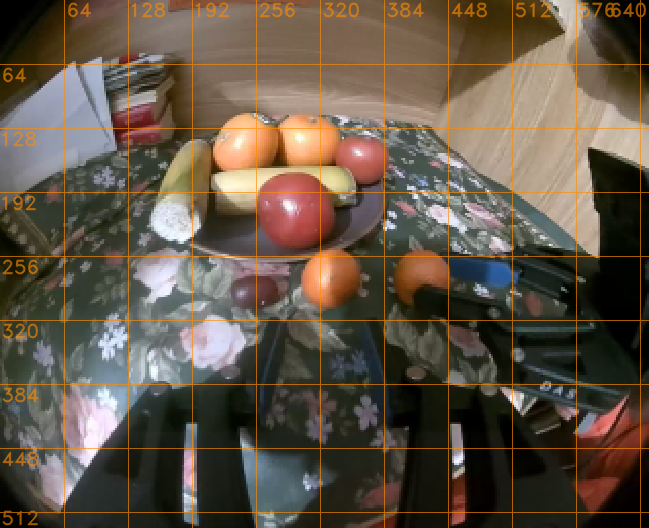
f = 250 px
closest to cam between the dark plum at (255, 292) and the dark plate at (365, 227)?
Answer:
The dark plum.
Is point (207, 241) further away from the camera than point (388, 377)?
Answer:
Yep.
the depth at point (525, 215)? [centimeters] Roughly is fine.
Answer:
Around 30 centimetres.
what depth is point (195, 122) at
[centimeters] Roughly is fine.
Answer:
Around 31 centimetres.
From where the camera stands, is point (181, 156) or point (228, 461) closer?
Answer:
Point (228, 461).
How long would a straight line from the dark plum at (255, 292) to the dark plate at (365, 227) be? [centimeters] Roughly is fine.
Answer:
Around 9 centimetres.
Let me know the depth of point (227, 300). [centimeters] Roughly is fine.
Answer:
Around 14 centimetres.
